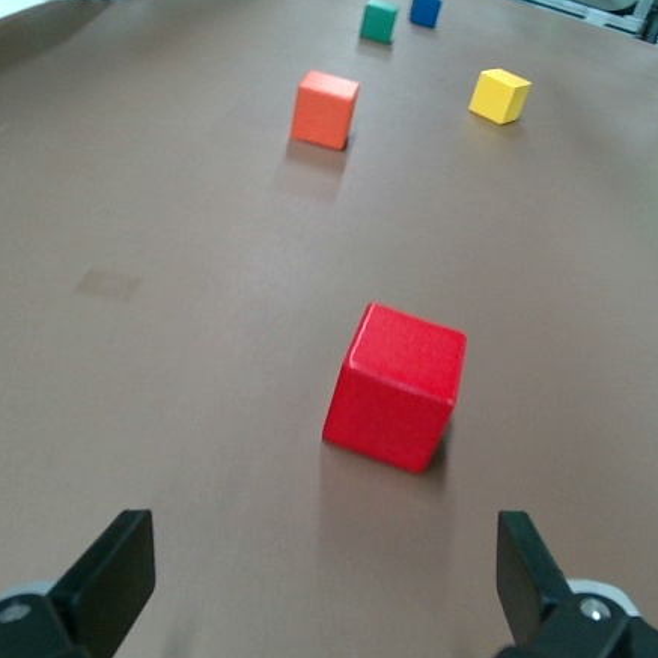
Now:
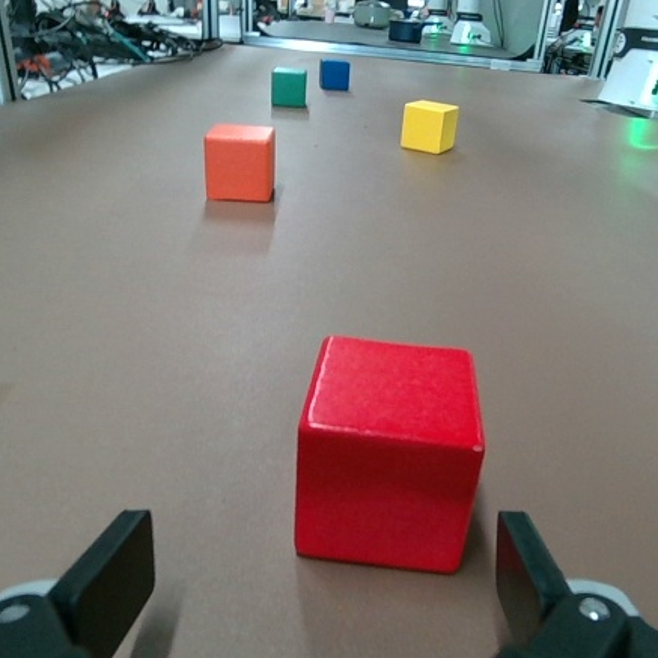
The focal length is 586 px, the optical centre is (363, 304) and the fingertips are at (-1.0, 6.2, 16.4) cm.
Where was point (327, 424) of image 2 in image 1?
[360, 367]
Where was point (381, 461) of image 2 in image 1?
[389, 396]
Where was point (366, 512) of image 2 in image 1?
[372, 424]
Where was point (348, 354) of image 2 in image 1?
[383, 319]
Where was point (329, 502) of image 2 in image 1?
[350, 412]
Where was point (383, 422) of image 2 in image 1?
[395, 372]
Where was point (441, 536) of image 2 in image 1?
[418, 448]
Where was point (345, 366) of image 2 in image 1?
[379, 328]
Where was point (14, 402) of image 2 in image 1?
[142, 296]
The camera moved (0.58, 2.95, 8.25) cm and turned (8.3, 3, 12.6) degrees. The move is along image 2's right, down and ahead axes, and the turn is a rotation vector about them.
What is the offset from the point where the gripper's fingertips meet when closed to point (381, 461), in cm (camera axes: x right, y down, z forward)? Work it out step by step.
In image 1: (389, 396)
Lens distortion: small
Corrected for the turn = (389, 396) rotated by (-8.3, -3, -12.6) degrees = (388, 480)
Shift in y = 480 - 461 = 19 px
Pixels from centre = 480 - 304 = 176 px
Depth = (focal length * move down - pixels from centre * move ahead) / shift = (586 * 2.95 - 176 * 8.25) / 19 = (1728.7 - 1452) / 19 = 276.7 / 19 = 14.6 cm
Right of the camera = (x - centre x) * depth / focal length = (381 - 363) * 14.6 / 586 = 0.4 cm
Down from the camera = (y - centre y) * depth / focal length = (461 - 304) * 14.6 / 586 = 3.9 cm
Offset = (right, down, depth) - fingertips = (0.4, 3.9, 14.6) - (-1.0, 6.2, 16.4) = (1.4, -2.3, -1.8) cm
Would closing now pinch that exact spot? no
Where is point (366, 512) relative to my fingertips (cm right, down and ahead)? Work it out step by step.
In image 1: (372, 424)
Lens distortion: small, but the shift is too small to rely on once the turn is undone
Estimated depth ≈ 16.4 cm
Right of the camera = (x - centre x) * depth / focal length = (366 - 363) * 16.4 / 586 = 0.1 cm
Down from the camera = (y - centre y) * depth / focal length = (512 - 304) * 16.4 / 586 = 5.8 cm
Offset = (right, down, depth) - fingertips = (0.1, 5.8, 16.4) - (-1.0, 6.2, 16.4) = (1.1, -0.4, 0.0) cm
Would closing now pinch that exact spot? yes
